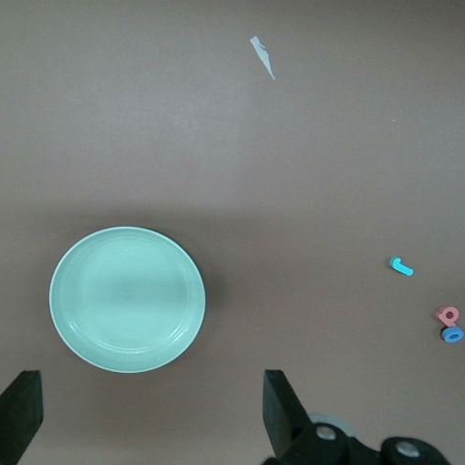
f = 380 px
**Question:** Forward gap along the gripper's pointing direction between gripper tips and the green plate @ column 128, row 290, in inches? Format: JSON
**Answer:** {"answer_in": 13.0}

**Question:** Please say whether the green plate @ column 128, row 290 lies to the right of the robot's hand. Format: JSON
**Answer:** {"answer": false}

